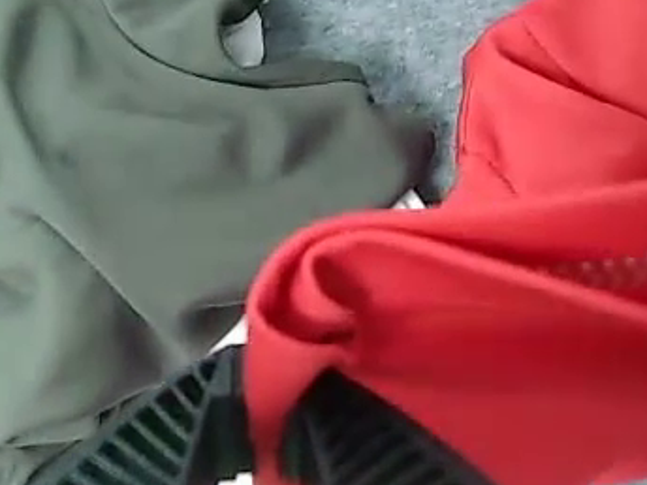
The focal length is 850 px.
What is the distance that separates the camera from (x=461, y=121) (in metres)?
0.291

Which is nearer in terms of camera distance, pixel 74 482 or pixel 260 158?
pixel 74 482

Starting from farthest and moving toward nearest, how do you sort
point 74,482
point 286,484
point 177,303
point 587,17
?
point 587,17 > point 177,303 > point 286,484 > point 74,482

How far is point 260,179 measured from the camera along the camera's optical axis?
0.921 feet

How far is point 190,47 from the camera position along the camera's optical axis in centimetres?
28.6

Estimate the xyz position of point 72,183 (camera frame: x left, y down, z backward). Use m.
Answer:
(0.079, -0.019, -0.266)

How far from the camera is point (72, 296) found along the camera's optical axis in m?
0.260

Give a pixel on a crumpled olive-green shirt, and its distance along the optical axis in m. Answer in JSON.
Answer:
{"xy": [104, 203], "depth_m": 0.266}

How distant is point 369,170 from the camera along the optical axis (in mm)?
282

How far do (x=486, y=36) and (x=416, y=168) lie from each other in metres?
0.050

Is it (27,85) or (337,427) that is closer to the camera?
(337,427)

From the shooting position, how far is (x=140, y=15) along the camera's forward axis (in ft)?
0.989

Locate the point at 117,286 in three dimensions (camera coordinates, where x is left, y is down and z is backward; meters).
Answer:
(0.063, 0.013, -0.257)

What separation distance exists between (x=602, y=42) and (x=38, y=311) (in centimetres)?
20.3

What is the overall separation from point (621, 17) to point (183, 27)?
0.484 ft

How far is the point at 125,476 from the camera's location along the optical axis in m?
0.100

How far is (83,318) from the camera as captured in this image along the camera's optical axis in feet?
0.854

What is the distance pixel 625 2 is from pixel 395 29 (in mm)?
84
